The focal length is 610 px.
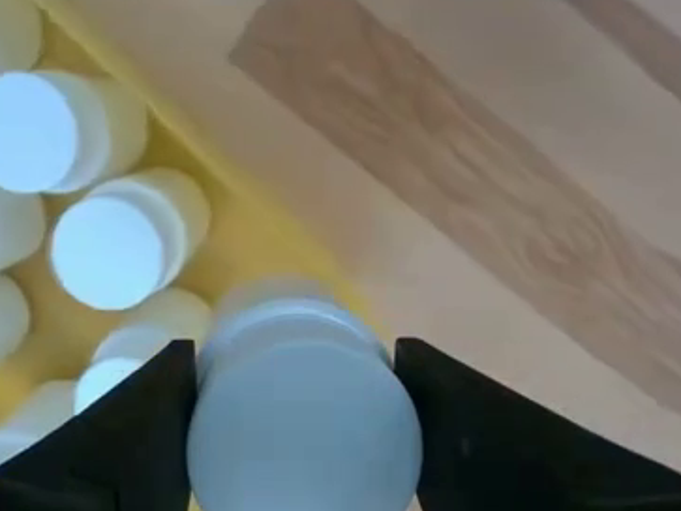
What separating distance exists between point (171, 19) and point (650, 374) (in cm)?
23.7

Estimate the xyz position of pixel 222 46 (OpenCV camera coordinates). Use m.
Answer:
(-0.046, -0.080, 0.230)

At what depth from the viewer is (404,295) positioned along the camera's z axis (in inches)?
10.03

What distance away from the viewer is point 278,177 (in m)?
0.242

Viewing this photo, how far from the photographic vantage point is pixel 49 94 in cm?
16.3

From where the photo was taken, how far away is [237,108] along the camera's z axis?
0.235 m

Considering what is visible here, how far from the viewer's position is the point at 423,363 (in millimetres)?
97

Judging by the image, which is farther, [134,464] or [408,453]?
[408,453]

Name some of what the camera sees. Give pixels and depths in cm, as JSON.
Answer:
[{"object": "pill bottle", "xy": [302, 431], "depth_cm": 9.0}]

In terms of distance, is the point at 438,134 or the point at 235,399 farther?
the point at 438,134

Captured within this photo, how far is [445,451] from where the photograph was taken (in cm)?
8.7

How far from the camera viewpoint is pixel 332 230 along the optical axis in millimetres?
248

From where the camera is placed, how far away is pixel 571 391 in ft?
0.873

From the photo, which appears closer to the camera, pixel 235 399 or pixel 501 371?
pixel 235 399

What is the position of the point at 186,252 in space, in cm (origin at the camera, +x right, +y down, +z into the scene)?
(-5.1, -0.1, 19.8)

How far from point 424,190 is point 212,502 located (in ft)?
0.577

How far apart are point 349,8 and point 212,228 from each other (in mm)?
99
